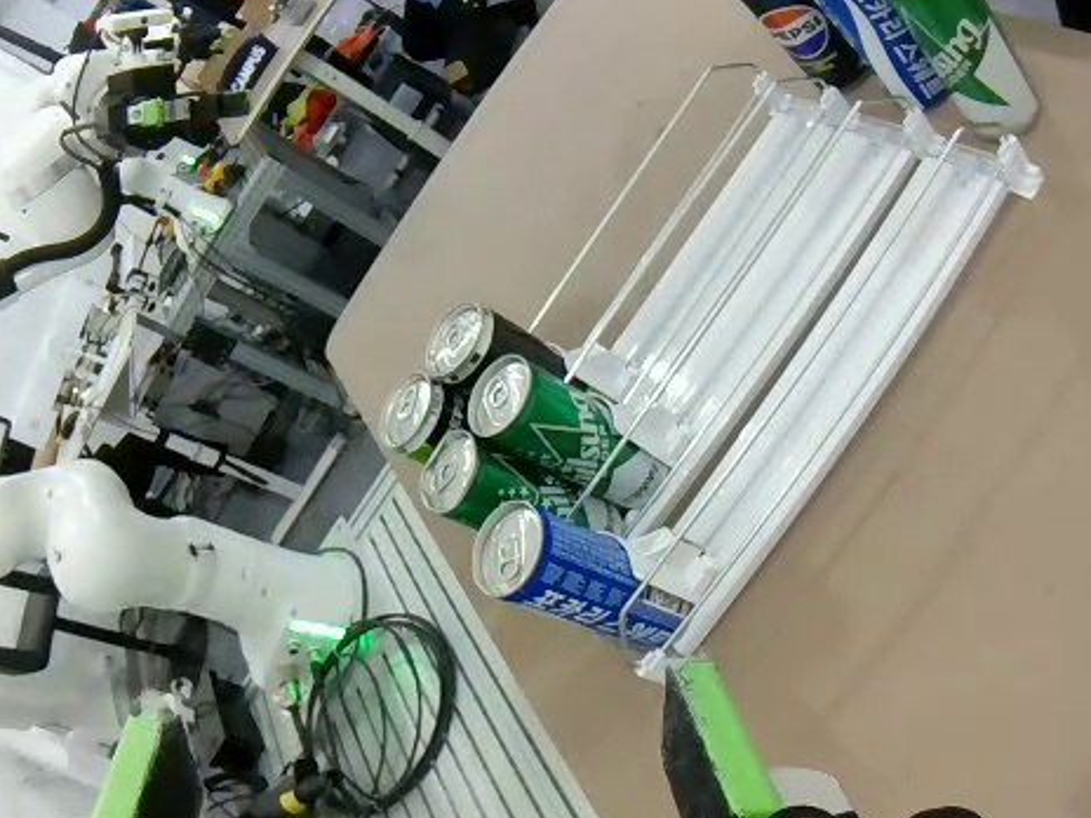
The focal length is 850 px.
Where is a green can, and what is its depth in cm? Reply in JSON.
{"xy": [551, 426], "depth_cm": 48.4}
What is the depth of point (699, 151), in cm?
65.1
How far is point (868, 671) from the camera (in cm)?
40.6
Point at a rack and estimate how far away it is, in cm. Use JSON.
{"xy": [793, 299], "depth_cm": 51.8}
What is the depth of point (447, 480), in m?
0.498
